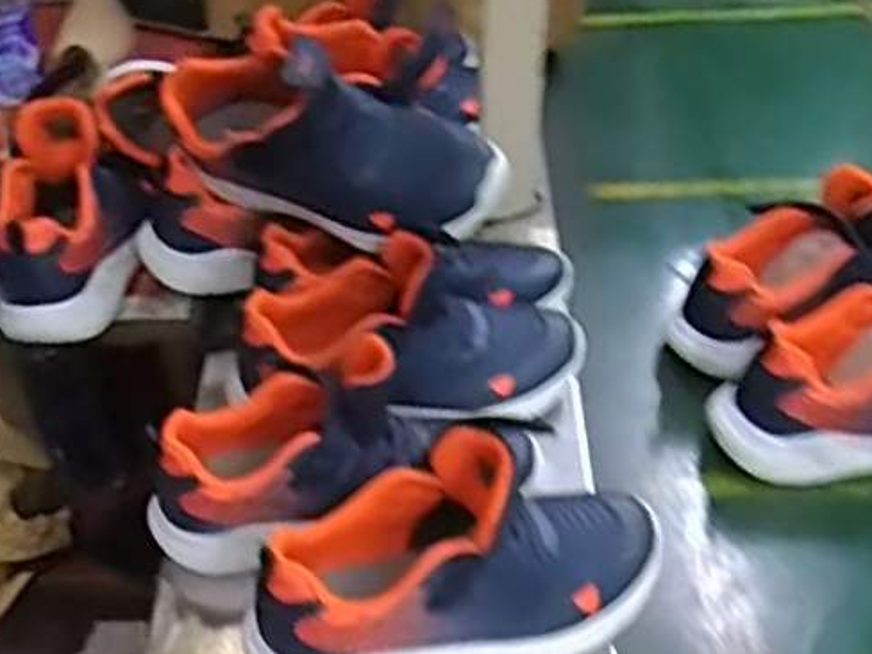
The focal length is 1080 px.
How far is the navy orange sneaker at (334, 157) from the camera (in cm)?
67.1
